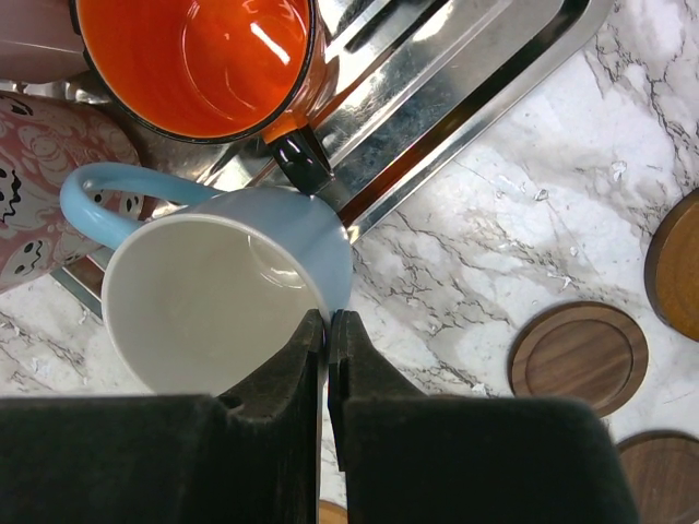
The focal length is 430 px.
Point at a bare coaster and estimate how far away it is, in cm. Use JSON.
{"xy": [579, 356], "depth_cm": 27.7}
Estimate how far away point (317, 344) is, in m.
0.110
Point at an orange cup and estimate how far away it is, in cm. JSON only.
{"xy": [202, 60], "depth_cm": 22.6}
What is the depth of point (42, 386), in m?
0.300
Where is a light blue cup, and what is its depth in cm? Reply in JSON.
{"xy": [220, 296], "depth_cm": 19.7}
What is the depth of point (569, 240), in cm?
26.1
